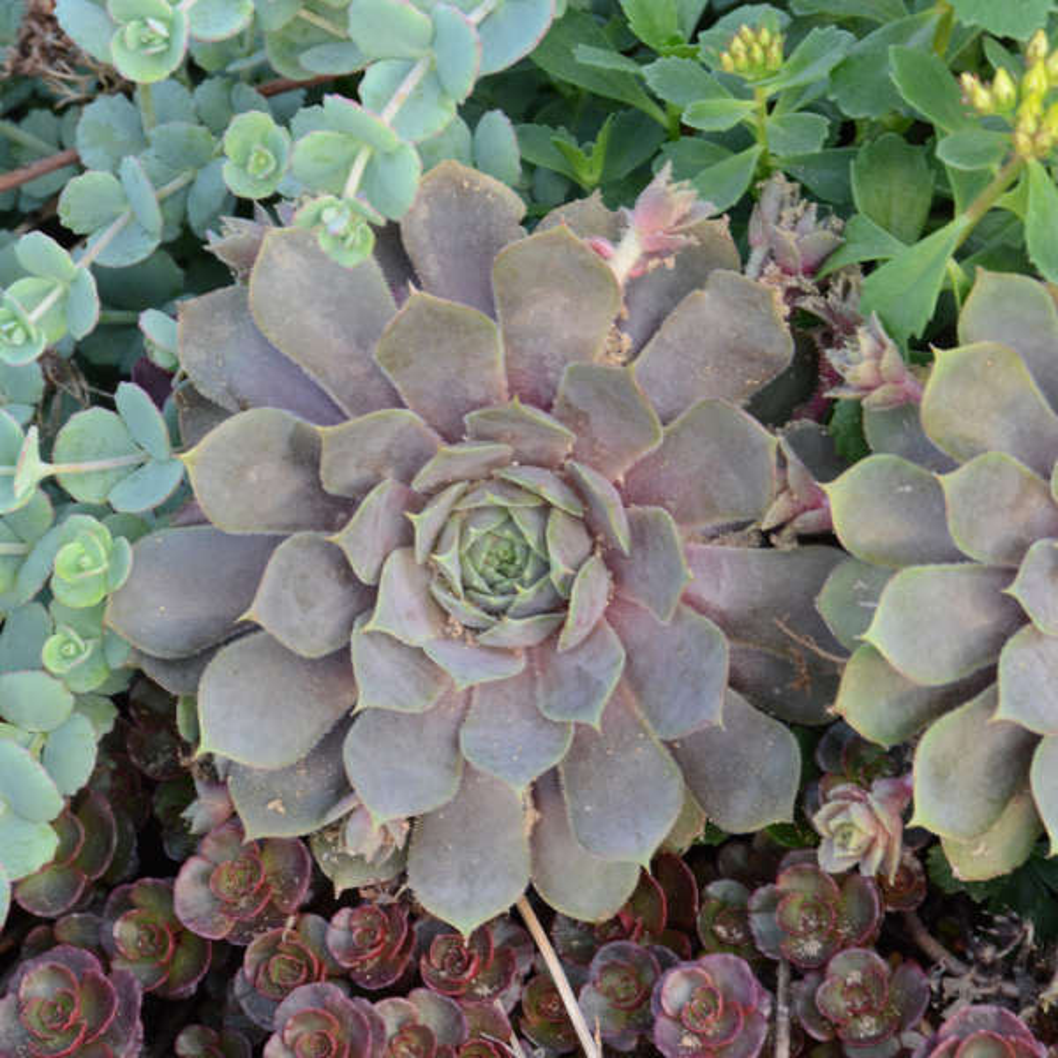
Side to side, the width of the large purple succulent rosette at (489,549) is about 12.6 cm.
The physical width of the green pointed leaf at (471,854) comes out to 2.1 cm.
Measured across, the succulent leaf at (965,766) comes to 1.8 cm.
